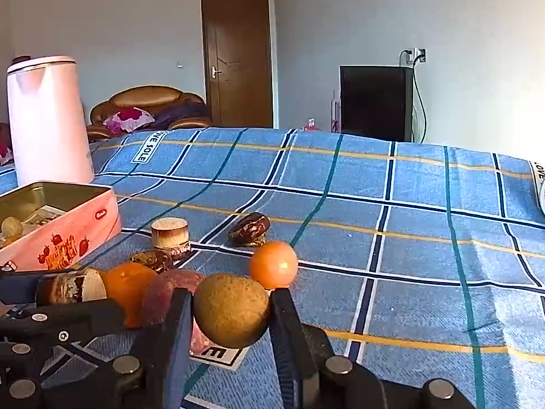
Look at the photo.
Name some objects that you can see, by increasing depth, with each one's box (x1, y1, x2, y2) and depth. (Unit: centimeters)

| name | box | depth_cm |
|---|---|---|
| orange ball | [249, 241, 298, 289] | 24.2 |
| brown dried date | [228, 212, 271, 247] | 30.2 |
| pink thermos kettle | [7, 56, 94, 186] | 47.5 |
| pink floral pillow | [103, 107, 154, 135] | 349.1 |
| brown leather sofa | [87, 85, 211, 142] | 379.7 |

